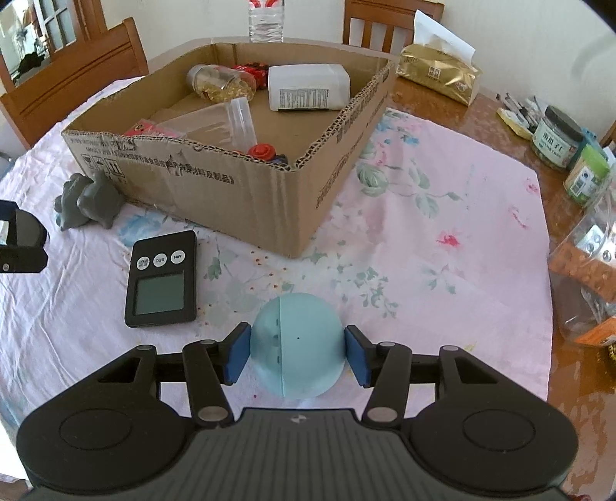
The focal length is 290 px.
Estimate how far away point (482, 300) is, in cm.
17.1
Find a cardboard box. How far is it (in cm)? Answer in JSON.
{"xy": [272, 207], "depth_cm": 14.7}
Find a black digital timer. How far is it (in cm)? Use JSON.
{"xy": [161, 291], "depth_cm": 17.1}
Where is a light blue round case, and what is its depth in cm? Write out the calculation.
Pixel: (298, 333)
Opposite edges: (297, 293), (297, 399)
Span in the image = 399 - 293 = 106 px
Real span: about 5.1 cm
Distance = focal length * real span / span in the image = 290 * 5.1 / 106 = 14.0 cm
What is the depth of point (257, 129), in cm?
25.4
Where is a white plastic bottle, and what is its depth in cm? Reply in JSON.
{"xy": [272, 19], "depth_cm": 35.9}
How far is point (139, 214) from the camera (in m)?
0.216
